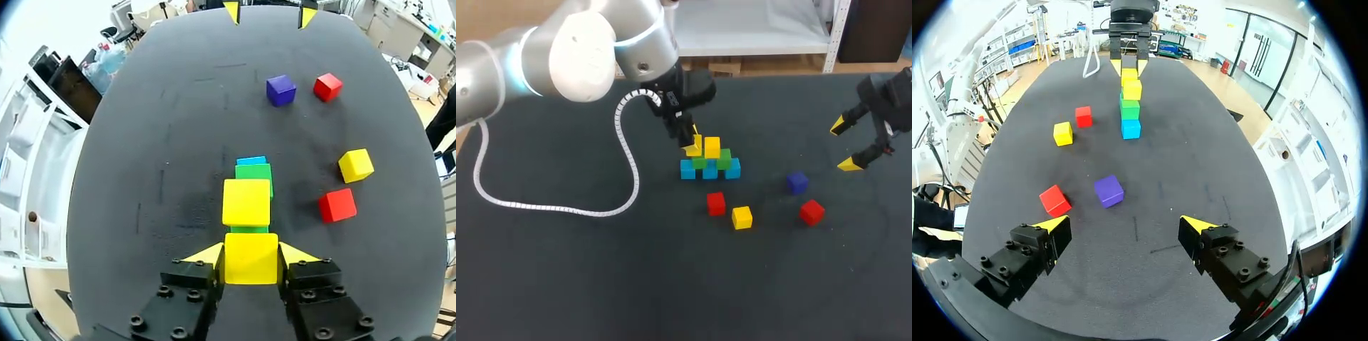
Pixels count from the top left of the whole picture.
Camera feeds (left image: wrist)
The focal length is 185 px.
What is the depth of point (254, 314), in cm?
16.9
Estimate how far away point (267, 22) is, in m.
0.35
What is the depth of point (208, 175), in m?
0.22
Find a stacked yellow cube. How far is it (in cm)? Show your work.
Position in the image: (246, 201)
Edge pixels: (223, 203), (270, 203)
Size in pixels = 270 − 223 = 47 px
True size ≈ 3.2 cm
Depth = focal length × true size / size in pixels = 185 × 3.2 / 47 = 12.6 cm
